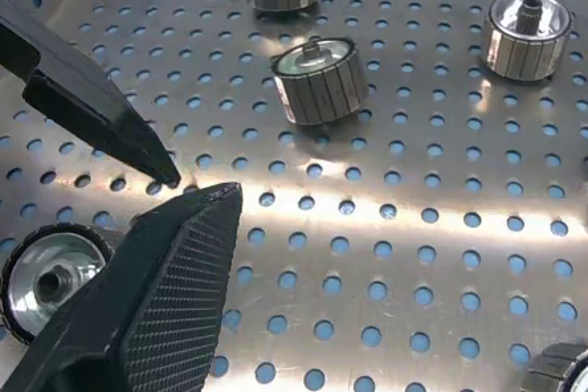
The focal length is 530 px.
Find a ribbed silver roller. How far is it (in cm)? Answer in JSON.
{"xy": [321, 84], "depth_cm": 21.4}
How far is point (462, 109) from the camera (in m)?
0.245
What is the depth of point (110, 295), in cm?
6.3
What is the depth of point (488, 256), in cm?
19.7
